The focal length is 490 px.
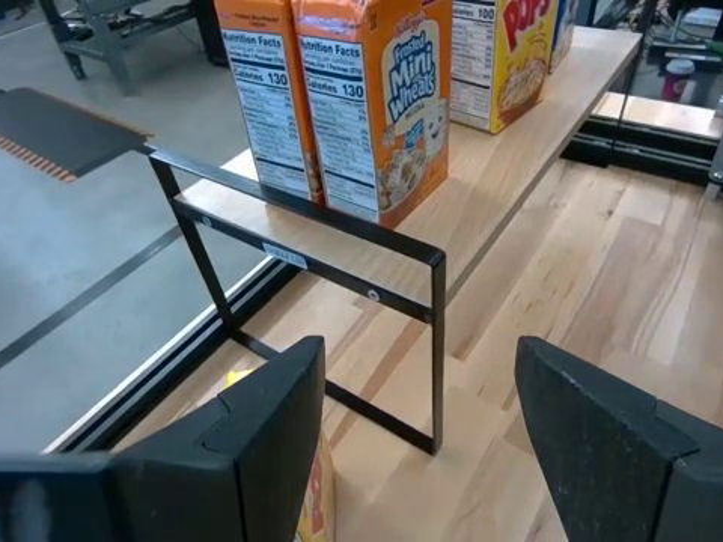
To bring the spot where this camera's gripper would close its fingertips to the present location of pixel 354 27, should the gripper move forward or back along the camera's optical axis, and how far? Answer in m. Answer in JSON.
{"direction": "forward", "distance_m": 0.094}

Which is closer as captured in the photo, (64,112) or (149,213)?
(149,213)

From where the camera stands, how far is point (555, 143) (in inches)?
12.86

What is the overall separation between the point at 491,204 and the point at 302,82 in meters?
0.13

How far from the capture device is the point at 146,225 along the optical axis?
2.06m

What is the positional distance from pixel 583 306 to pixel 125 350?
59.20 inches

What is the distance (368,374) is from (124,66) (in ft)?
11.45

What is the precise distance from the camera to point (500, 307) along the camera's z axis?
41.8cm

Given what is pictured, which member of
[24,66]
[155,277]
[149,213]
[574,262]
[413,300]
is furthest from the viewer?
[24,66]

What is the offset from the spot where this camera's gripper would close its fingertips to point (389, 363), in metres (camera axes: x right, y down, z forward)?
(0.008, 0.054, 0.281)

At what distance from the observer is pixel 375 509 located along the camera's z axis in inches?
12.15

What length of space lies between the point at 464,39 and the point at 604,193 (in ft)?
0.96

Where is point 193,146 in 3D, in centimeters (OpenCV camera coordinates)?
(-85.5, -63.4, 253.1)

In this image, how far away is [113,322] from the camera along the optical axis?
165.8 centimetres

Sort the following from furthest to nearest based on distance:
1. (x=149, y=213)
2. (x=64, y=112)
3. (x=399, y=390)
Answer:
(x=64, y=112), (x=149, y=213), (x=399, y=390)

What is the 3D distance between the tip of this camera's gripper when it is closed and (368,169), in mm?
157

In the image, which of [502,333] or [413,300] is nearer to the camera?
[413,300]

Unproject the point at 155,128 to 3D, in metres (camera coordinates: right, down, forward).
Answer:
(-1.130, -0.784, 2.736)

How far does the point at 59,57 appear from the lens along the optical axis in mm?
3744

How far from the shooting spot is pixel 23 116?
302.1cm

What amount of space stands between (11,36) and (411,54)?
17.578 ft

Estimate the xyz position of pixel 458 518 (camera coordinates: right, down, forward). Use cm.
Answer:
(6.1, 15.4, 29.8)

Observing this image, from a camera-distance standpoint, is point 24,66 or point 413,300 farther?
point 24,66

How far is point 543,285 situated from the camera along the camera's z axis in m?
0.43

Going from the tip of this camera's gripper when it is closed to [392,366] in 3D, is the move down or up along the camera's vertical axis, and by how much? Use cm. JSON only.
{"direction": "down", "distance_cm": 5.6}

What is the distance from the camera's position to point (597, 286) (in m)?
0.42

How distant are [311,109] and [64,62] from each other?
431.5 cm
